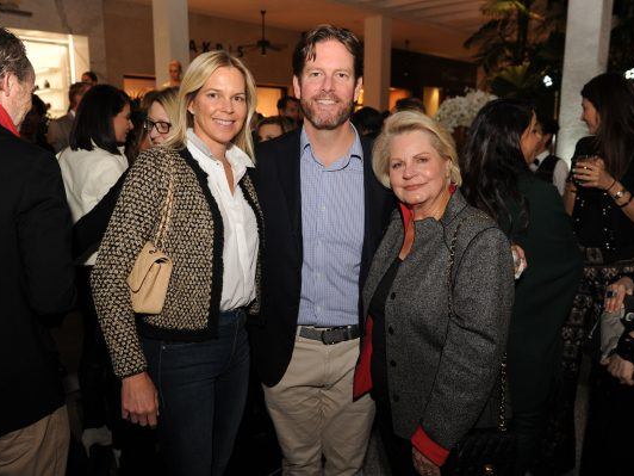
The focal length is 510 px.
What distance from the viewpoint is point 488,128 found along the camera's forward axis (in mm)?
2165

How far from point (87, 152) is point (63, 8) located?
8.03m

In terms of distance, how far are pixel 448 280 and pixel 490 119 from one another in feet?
2.99

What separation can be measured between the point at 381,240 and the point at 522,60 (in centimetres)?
758

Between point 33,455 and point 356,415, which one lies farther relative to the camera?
point 356,415

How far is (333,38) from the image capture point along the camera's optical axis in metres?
1.96

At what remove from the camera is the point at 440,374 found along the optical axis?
1.60m

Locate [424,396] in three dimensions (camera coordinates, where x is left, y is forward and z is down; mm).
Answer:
(-357, 1690, 525)

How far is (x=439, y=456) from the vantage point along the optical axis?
161cm

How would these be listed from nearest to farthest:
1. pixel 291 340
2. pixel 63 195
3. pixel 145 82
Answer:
pixel 63 195 < pixel 291 340 < pixel 145 82

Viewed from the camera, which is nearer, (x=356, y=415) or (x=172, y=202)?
(x=172, y=202)

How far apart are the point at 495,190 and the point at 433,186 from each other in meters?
0.53

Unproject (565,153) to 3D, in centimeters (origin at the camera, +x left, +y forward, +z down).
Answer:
(-241, 494, -82)

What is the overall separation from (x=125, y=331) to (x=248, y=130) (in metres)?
0.90

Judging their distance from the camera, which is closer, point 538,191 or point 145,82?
point 538,191

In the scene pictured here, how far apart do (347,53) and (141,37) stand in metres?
10.5

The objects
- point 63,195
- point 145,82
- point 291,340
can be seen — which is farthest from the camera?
point 145,82

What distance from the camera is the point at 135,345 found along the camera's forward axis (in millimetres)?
1625

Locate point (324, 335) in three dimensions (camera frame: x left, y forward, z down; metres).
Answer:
(-0.03, 2.03, 0.39)

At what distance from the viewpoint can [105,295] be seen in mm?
1578

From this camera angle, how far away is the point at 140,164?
64.4 inches

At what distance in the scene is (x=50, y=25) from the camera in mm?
9229

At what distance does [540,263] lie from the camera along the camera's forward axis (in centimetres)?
211
